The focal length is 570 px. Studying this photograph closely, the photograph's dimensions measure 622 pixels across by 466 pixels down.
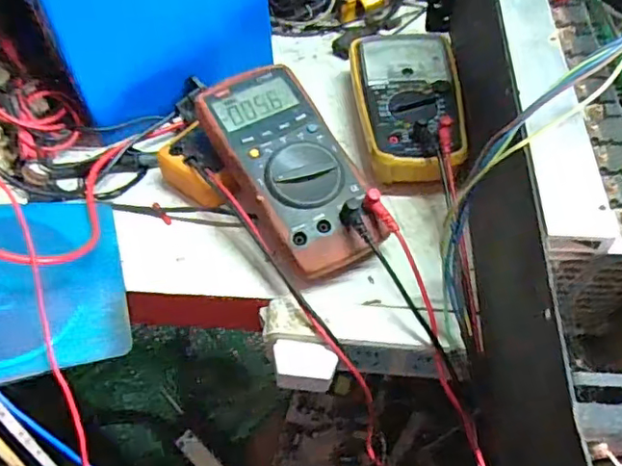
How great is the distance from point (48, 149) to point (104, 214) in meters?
0.10

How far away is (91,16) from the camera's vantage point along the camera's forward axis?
43.1 cm

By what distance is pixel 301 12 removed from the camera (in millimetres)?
599

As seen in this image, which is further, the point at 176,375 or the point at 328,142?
the point at 176,375

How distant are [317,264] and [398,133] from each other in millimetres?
135

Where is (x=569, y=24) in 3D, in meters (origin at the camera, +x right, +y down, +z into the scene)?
(0.178, -0.144, 0.392)

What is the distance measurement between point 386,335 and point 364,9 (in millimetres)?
387

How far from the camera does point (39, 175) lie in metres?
0.46

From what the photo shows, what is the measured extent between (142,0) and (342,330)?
11.90 inches

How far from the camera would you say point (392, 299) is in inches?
15.59

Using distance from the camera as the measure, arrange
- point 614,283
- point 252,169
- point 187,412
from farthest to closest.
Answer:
point 187,412, point 252,169, point 614,283

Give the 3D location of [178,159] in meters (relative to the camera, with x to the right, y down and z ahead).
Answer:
(-0.105, -0.058, 0.449)

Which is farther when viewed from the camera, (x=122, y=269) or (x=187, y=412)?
(x=187, y=412)

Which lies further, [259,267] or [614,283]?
[259,267]

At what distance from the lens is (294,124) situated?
425 millimetres

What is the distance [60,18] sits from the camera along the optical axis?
16.23 inches

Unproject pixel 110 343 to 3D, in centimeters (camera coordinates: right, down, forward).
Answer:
(-13.5, 7.4, 38.2)

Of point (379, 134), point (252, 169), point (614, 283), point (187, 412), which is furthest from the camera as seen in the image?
point (187, 412)

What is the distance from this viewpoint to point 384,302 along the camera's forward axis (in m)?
0.40

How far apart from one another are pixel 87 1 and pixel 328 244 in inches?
10.04

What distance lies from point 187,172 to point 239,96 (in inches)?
2.81

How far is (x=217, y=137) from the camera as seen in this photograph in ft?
1.37

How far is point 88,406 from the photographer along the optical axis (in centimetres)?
67.5
